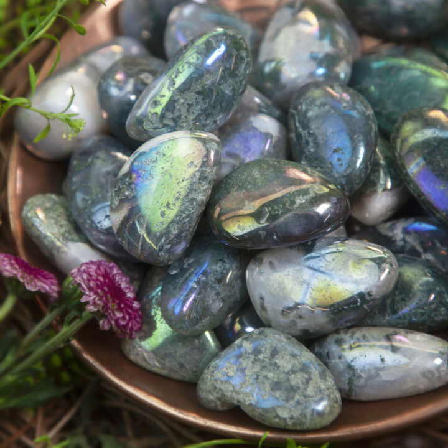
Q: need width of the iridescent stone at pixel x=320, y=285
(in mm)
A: Approximately 17 mm
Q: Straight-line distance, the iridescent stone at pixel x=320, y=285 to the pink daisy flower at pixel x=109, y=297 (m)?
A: Approximately 0.039 m
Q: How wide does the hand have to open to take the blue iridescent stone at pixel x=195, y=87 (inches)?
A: Approximately 0.6 in
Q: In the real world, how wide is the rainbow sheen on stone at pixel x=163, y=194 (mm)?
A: Approximately 17 mm
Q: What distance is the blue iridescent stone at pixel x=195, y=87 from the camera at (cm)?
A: Approximately 14.7 cm
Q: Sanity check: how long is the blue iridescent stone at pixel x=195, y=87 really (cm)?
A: Approximately 2.9 cm
